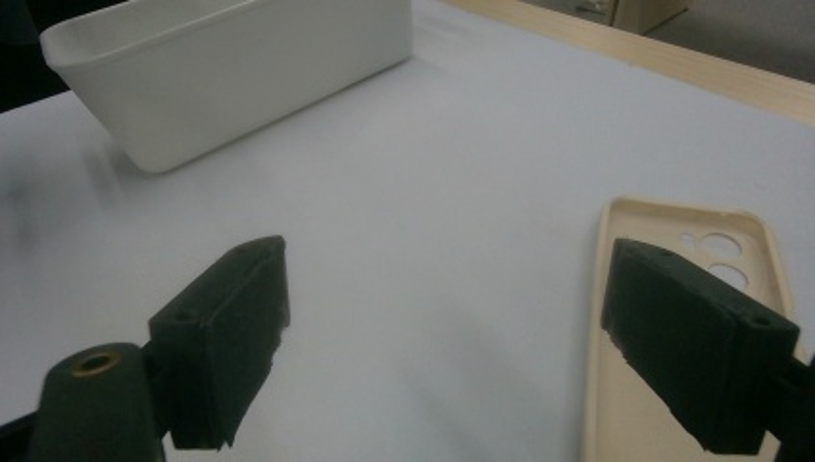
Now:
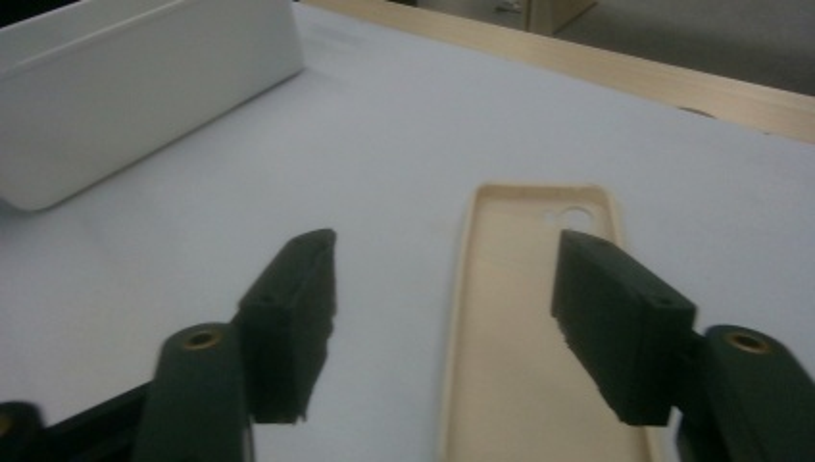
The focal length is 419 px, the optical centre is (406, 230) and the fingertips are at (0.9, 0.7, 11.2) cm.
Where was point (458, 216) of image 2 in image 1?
[587, 228]
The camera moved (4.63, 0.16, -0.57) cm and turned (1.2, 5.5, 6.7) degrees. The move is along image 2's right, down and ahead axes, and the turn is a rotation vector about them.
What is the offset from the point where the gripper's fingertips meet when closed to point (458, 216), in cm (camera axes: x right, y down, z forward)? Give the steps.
Same point in image 1: (587, 228)
Lens distortion: small
Corrected for the turn = (587, 228) rotated by (-1.2, -5.5, -6.7) degrees = (540, 219)
Disparity in x = 540 − 458 = 82 px
Pixels from centre = 540 − 406 = 134 px
Depth = (focal length × move right − pixels from centre × move ahead) ÷ disparity = (419 × 4.63 − 134 × (-0.57)) ÷ 82 = (1939.97 − (-76.38)) ÷ 82 = 2016.35 ÷ 82 = 24.6 cm
Right of the camera = (x − centre x) × depth ÷ focal length = (458 − 406) × 24.6 ÷ 419 = 3.1 cm
Down from the camera = (y − centre y) × depth ÷ focal length = (216 − 230) × 24.6 ÷ 419 = -0.8 cm
From the fingertips = (right, down, depth) − fingertips = (3.1, -0.8, 24.6) − (0.9, 0.7, 11.2) = (2.2, -1.5, 13.4) cm
Between the fingers? no
